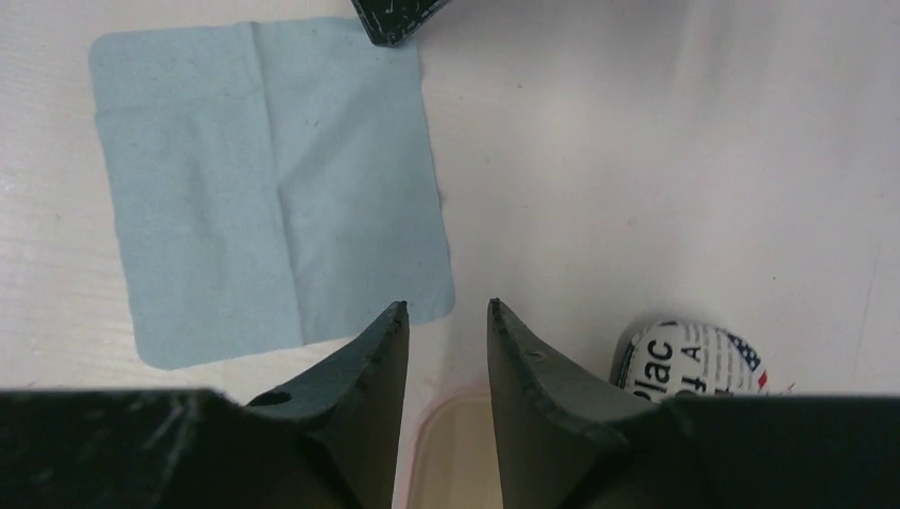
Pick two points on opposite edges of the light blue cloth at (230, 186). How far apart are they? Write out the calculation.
Real span ≈ 13.3 cm
Edges: (114, 205), (430, 156)
Span in pixels = √((430 − 114)² + (205 − 156)²) = 320 px
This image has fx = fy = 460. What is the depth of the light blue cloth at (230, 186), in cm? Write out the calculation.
Depth = focal length × real span ÷ span in pixels = 460 × 13.3 ÷ 320 = 19.1 cm
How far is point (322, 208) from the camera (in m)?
0.200
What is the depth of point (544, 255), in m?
0.213
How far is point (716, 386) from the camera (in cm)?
18.4
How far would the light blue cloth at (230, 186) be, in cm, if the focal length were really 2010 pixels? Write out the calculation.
Depth = focal length × real span ÷ span in pixels = 2010 × 13.3 ÷ 320 = 83.5 cm
